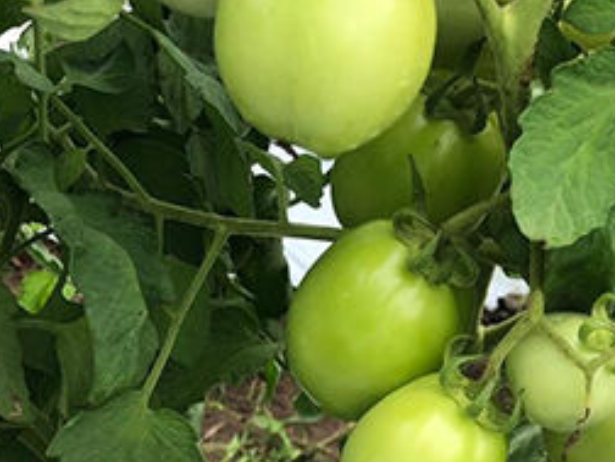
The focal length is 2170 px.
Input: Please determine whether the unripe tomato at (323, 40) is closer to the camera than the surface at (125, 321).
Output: Yes
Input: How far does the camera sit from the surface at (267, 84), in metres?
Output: Somewhere near 0.626 metres.
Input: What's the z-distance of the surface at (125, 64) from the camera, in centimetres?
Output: I'd estimate 81.2 centimetres.
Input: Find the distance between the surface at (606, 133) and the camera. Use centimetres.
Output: 64.5 centimetres, roughly.
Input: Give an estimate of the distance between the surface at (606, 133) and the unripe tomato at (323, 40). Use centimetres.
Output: They're about 9.0 centimetres apart.
